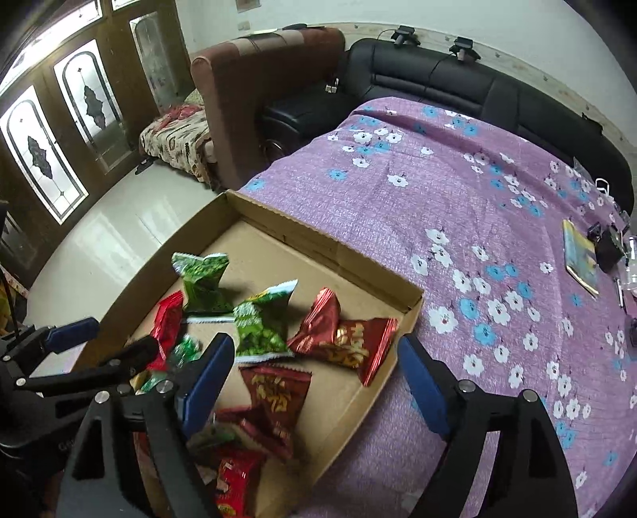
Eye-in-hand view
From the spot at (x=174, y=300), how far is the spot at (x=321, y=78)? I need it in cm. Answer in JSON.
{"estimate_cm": 153.2}
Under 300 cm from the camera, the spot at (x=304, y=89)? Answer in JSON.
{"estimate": true}
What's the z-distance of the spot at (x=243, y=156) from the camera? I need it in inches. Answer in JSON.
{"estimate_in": 46.2}
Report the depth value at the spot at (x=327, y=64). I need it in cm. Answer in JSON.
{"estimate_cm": 110.5}
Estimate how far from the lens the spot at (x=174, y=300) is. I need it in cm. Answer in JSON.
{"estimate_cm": 17.7}
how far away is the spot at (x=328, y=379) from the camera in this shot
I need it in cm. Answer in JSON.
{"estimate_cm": 16.4}
